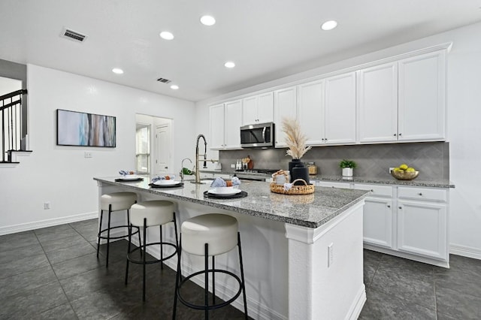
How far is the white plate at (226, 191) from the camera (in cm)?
153.5
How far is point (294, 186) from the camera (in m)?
1.65
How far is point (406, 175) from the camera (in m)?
2.68
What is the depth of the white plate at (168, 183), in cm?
208.8
